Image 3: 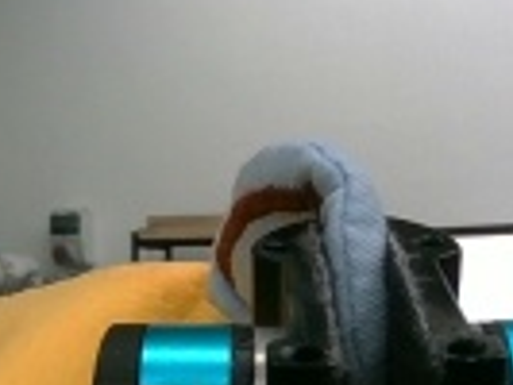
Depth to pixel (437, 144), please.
330 cm.
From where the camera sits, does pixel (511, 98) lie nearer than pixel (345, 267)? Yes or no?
No.
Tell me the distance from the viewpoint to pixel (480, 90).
326 cm.
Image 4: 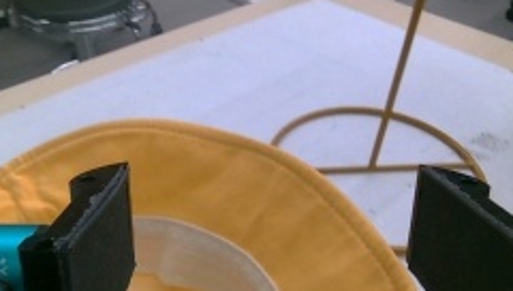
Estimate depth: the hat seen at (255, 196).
19 cm.
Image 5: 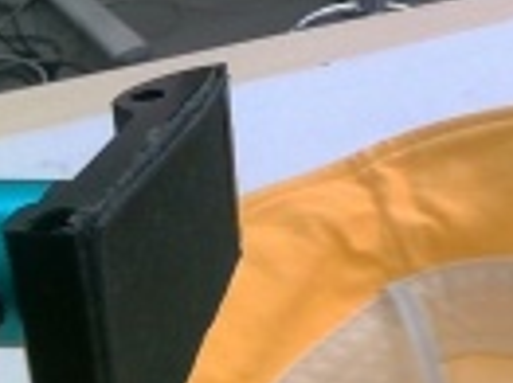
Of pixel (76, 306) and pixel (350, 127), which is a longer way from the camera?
Pixel (350, 127).
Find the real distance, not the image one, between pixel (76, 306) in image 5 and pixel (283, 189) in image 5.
17 cm.
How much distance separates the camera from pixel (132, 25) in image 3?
376 cm.
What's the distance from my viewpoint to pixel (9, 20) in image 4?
201 cm.
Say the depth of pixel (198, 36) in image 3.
365 cm.
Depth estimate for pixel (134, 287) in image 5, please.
8 cm.
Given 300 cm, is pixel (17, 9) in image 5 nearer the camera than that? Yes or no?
Yes.
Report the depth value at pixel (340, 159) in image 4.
36 cm.
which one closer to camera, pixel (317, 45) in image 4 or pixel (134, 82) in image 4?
Pixel (134, 82) in image 4.
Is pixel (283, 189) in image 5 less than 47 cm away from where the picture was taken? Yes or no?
Yes.
